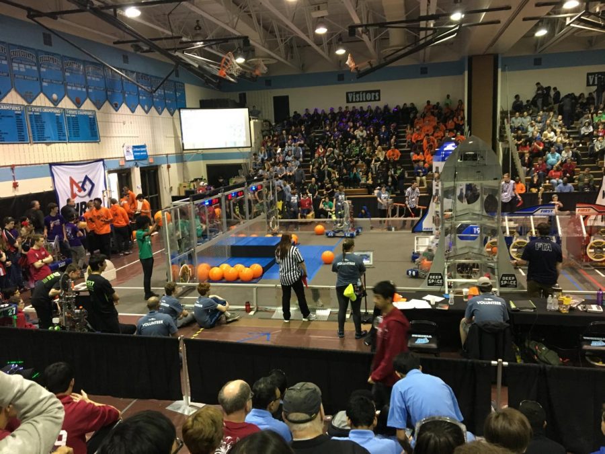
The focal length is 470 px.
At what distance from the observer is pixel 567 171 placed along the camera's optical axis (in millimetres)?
19641

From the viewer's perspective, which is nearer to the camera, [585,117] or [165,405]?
[165,405]

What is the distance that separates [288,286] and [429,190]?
39.6 feet

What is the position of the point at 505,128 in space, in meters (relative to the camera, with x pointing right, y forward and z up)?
(10.06, 23.38, 4.86)

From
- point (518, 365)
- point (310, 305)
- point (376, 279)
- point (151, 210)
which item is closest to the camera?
point (518, 365)

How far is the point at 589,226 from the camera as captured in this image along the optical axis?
37.1 ft

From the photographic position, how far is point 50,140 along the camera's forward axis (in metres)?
14.5

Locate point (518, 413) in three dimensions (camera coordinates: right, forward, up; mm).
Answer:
(1308, 2859, -1131)

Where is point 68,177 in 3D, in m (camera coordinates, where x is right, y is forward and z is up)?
(-7.43, 15.03, 1.58)

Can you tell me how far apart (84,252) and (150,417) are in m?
11.7

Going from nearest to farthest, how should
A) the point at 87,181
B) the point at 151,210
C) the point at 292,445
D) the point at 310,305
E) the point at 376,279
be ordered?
the point at 292,445 < the point at 310,305 < the point at 376,279 < the point at 87,181 < the point at 151,210

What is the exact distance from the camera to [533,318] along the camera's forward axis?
20.5 ft

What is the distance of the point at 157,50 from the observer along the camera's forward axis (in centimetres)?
1484

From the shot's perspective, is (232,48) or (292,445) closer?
(292,445)

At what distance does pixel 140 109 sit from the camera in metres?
19.7

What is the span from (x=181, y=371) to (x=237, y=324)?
214cm

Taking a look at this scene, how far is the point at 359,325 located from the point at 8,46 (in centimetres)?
1247

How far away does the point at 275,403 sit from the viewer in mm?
3814

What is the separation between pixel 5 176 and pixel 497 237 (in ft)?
41.0

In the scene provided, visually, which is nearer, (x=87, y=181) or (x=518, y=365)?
(x=518, y=365)

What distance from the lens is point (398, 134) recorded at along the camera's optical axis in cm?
2603

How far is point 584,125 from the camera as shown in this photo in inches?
875

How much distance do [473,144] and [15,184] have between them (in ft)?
39.1
